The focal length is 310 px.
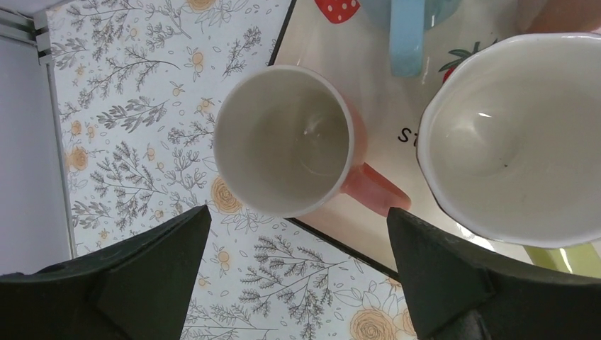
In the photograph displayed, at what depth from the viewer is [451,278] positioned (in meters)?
0.084

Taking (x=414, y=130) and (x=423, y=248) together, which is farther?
(x=414, y=130)

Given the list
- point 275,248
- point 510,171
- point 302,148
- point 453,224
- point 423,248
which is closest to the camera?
point 423,248

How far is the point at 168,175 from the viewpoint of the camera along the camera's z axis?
0.329 meters

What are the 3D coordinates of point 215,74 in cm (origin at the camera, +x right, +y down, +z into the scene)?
(-8.5, -9.7, 29.8)

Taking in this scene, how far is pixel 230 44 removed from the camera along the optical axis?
11.41 inches

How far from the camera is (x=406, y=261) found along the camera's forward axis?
0.120 meters

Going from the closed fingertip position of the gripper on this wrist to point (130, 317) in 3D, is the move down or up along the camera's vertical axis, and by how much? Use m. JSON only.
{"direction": "down", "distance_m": 0.020}

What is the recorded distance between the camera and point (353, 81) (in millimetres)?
248

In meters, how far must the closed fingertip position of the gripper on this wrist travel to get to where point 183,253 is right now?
0.056

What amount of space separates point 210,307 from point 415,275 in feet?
0.897

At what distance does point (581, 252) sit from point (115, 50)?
46.3 centimetres

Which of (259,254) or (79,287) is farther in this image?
(259,254)

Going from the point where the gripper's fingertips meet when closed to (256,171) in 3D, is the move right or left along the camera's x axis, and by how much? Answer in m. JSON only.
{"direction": "left", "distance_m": 0.027}

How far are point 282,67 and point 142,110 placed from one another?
24.4 cm

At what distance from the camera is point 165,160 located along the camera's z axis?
1.078 feet

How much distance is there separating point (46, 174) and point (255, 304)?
38.5cm

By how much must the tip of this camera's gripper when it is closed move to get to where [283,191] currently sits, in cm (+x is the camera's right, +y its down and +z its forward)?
(-1.0, -0.7, 5.3)

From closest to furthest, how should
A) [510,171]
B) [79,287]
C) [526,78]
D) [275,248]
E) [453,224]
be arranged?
[79,287] < [526,78] < [510,171] < [453,224] < [275,248]

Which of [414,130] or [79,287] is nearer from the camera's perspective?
[79,287]

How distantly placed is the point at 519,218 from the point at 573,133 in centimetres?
4.2

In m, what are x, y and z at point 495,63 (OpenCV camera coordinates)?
(0.076, -0.043, 0.118)

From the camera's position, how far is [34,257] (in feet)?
1.403

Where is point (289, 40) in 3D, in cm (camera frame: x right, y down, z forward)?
(-1.1, -11.3, 25.8)

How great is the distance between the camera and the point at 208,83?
0.302m

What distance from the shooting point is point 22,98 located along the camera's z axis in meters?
0.424

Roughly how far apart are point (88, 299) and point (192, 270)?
0.060m
